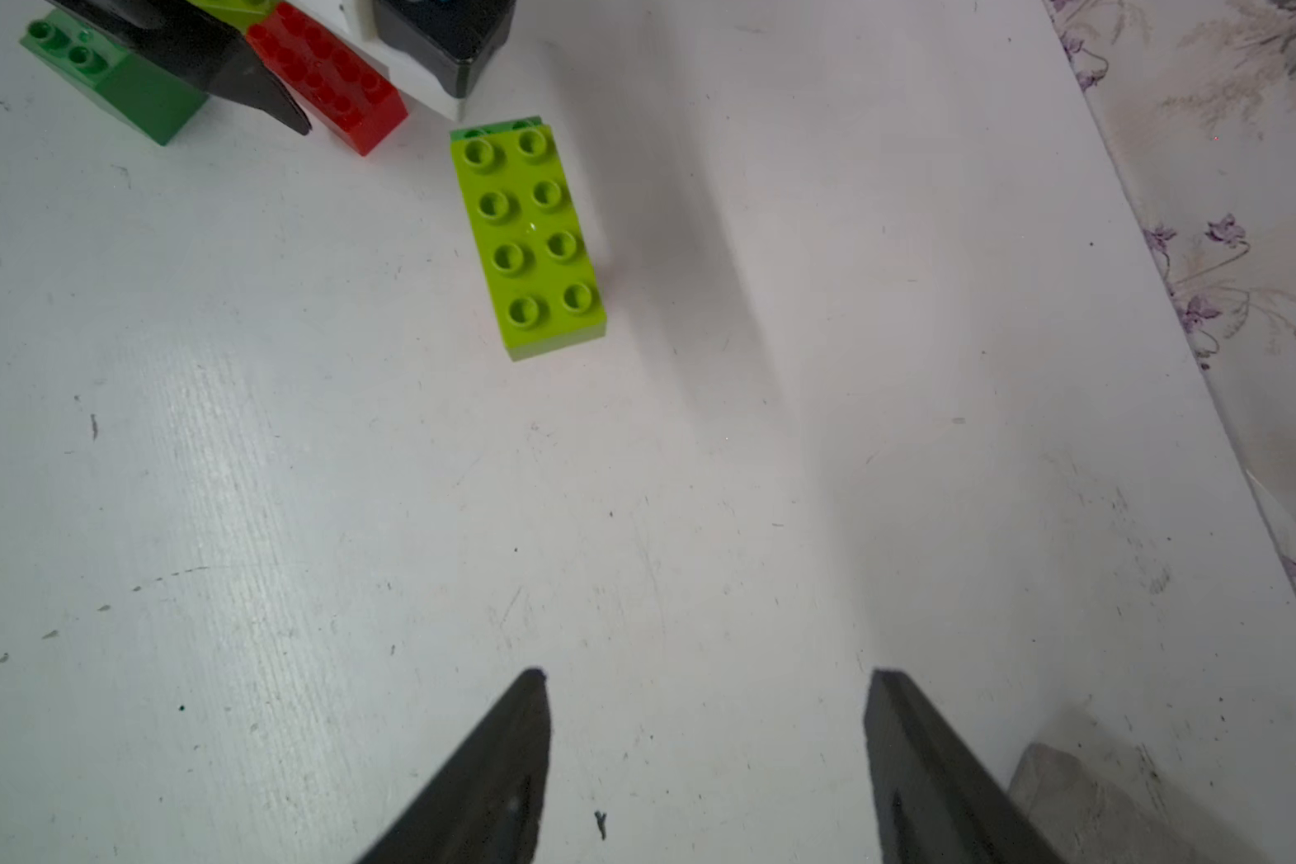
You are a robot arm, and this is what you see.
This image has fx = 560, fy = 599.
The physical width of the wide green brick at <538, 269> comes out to 3.1 cm.
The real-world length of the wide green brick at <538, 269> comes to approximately 7.0 cm.
